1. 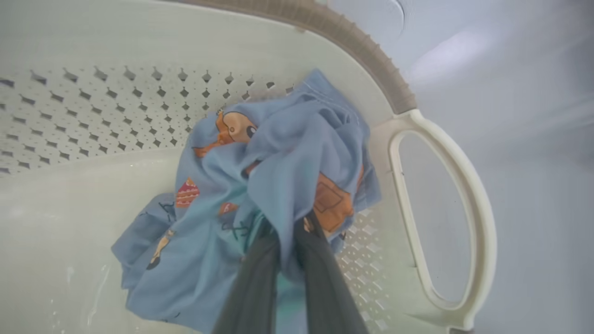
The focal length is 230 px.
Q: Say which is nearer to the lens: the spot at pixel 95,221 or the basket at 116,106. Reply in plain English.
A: I'd say the basket at 116,106.
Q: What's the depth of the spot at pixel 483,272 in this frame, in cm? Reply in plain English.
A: The spot at pixel 483,272 sits about 10.6cm away.
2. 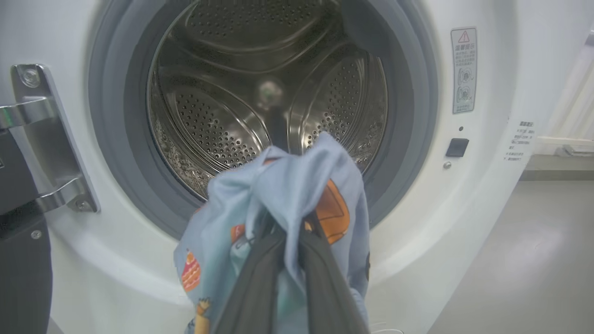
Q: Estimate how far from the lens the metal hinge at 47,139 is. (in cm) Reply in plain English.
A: Looks like 18.8cm.
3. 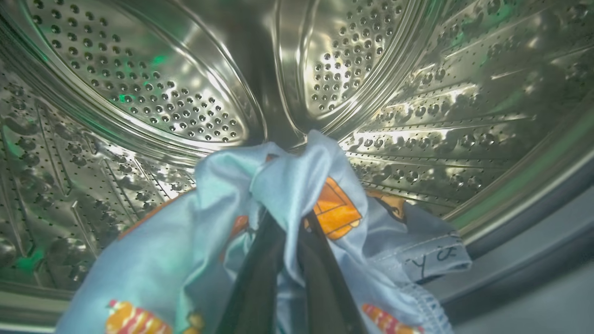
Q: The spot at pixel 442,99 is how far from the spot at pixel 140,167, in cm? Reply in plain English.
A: Just about 40.4cm.
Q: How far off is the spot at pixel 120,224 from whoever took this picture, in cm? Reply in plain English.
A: Its depth is about 24.4cm.
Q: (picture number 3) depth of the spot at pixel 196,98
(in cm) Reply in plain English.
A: The spot at pixel 196,98 sits about 32.5cm away.
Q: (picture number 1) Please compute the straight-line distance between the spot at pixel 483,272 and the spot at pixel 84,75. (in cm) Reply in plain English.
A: My estimate is 21.8cm.
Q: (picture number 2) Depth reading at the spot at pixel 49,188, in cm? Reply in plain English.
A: 19.5cm or so.
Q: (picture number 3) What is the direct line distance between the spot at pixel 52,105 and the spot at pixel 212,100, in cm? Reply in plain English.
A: The distance is about 19.0cm.
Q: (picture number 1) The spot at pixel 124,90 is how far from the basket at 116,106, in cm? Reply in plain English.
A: The distance is about 1.6cm.
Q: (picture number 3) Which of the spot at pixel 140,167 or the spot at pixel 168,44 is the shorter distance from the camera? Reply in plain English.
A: I'd say the spot at pixel 168,44.
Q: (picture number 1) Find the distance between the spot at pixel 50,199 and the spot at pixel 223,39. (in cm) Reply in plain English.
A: It's about 19.7cm.
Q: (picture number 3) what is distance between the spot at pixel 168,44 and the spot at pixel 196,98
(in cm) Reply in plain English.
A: About 7.4cm apart.
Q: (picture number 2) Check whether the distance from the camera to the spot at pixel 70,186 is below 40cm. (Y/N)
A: Y
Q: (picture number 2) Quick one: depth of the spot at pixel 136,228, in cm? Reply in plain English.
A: 25.2cm from the camera.
